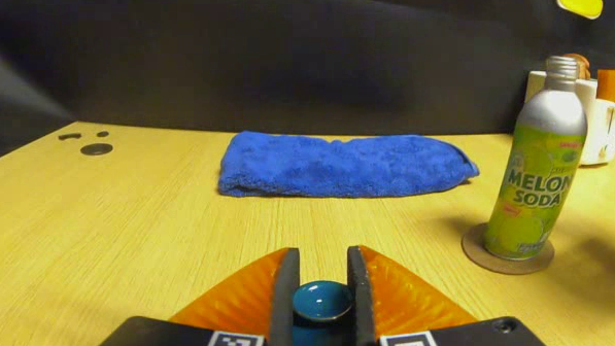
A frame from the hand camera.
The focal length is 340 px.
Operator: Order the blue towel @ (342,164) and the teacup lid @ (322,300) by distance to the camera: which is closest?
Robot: The teacup lid.
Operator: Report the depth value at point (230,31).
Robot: About 430 mm.
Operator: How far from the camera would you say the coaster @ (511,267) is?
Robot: About 234 mm.
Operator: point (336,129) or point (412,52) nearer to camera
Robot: Point (412,52).
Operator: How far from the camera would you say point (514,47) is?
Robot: About 479 mm.
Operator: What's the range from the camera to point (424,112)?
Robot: About 551 mm.
